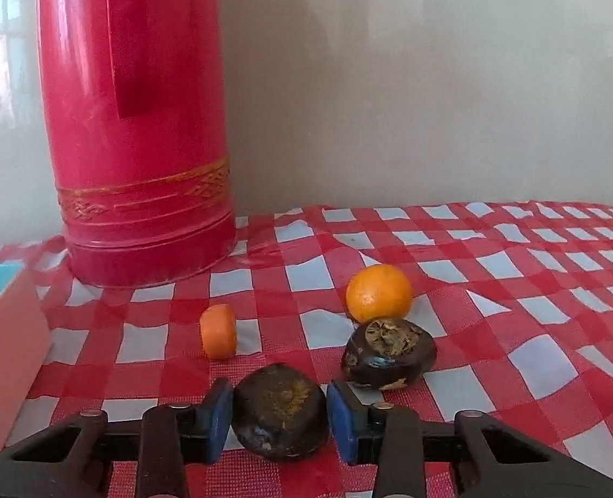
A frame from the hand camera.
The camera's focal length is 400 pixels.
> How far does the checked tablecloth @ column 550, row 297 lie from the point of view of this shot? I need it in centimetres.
About 27 cm.
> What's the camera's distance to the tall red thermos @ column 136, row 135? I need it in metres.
About 0.24 m.
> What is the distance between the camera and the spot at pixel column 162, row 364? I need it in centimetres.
About 20 cm.
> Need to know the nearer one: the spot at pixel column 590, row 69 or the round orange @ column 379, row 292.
The round orange @ column 379, row 292.
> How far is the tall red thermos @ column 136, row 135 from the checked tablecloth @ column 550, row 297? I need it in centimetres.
About 32 cm.
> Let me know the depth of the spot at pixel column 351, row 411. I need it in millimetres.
About 104 mm.
